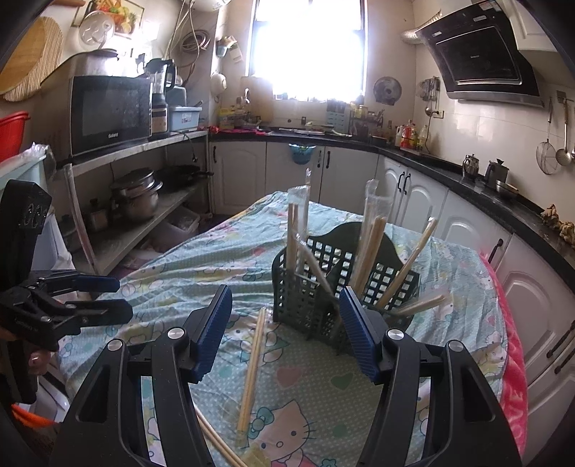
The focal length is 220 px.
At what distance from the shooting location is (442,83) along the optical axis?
3.744ft

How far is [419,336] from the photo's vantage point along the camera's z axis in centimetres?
28.0

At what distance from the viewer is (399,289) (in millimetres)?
259

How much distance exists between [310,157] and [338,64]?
3.866 feet

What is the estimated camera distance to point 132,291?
332 millimetres

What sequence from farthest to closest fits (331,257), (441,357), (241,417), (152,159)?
(152,159) > (331,257) > (241,417) > (441,357)

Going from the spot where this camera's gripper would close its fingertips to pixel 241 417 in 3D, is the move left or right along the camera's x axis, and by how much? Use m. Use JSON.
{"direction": "left", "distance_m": 0.050}

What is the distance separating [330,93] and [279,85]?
1.580ft

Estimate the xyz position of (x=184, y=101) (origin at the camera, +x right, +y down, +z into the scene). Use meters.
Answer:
(-0.718, -0.963, 1.241)

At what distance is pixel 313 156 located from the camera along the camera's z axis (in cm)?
147.3

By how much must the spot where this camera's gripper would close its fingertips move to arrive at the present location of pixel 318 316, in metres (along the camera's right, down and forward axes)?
(0.041, 0.066, 0.137)

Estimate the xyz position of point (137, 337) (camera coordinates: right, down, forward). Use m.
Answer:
(-0.222, 0.152, 0.250)

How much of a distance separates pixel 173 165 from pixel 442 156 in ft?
6.985

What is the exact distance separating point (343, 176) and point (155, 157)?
1.392 m

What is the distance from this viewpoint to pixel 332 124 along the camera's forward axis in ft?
5.968

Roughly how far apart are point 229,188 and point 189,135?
1.851 feet

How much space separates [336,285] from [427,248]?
1.222 feet

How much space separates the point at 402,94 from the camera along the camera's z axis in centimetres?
158.9

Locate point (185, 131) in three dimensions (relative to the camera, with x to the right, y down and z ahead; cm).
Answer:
(-62.7, -65.6, 117.5)

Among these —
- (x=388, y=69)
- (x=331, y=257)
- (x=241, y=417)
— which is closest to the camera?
(x=241, y=417)

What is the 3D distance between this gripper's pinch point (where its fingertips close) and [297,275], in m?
0.129

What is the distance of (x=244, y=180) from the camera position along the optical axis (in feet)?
5.146

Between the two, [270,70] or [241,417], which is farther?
[270,70]

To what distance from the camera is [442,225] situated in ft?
2.527

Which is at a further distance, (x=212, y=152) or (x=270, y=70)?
(x=270, y=70)

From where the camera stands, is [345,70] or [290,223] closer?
[290,223]

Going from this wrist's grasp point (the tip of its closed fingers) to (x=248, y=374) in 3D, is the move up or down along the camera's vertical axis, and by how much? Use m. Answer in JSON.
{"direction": "down", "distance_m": 0.134}
